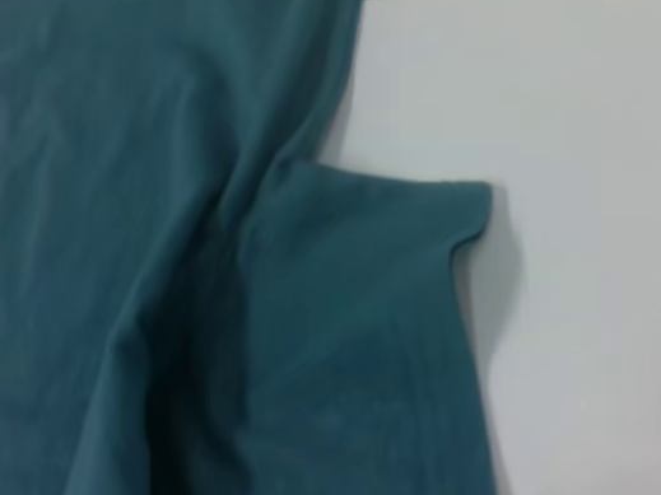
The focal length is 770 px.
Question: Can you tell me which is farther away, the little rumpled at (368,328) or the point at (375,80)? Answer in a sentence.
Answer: I think the point at (375,80).

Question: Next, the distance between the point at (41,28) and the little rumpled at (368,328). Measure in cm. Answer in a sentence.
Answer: They're about 25.8 cm apart.

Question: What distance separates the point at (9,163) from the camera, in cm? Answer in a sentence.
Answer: It's 35.9 cm away.

